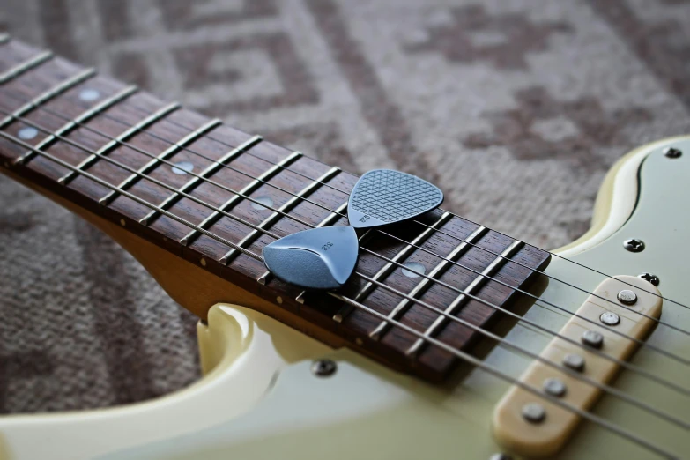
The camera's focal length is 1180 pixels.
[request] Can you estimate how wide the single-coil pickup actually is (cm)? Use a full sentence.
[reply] The single-coil pickup measures 1.9 centimeters across.
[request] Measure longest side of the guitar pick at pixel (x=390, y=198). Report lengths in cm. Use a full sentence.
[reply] The overall length of the guitar pick at pixel (x=390, y=198) works out to 3.0 centimeters.
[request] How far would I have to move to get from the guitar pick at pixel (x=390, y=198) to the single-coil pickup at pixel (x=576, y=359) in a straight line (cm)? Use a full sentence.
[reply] The actual distance between the guitar pick at pixel (x=390, y=198) and the single-coil pickup at pixel (x=576, y=359) is close to 7.7 centimeters.
